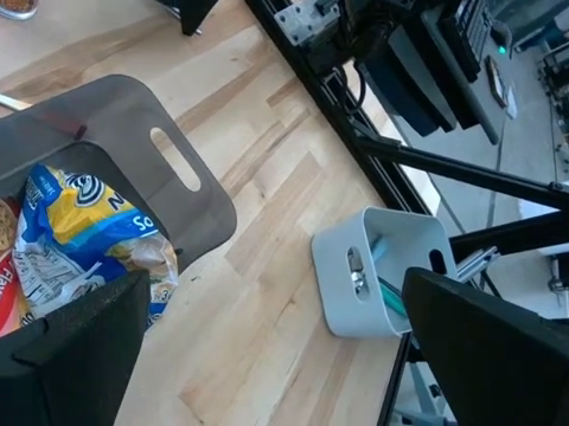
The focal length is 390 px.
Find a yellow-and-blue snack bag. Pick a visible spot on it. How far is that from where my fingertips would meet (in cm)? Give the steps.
Where the fingertips would meet: pixel (278, 283), depth ≈ 11.0 cm
Yellow-and-blue snack bag: pixel (88, 238), depth ≈ 18.9 cm
Forward = object depth - fingertip depth = 18.9 - 11.0 = 7.9 cm
Right of the fingertips ≈ -8.6 cm
Down from the fingertips ≈ -0.8 cm
Total distance = √(forward² + right² + down²) = √(7.9² + (-8.6)² + (-0.8)²) = 11.7 cm
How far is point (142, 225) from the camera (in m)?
0.21
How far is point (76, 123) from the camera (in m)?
0.28
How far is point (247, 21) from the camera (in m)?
0.51
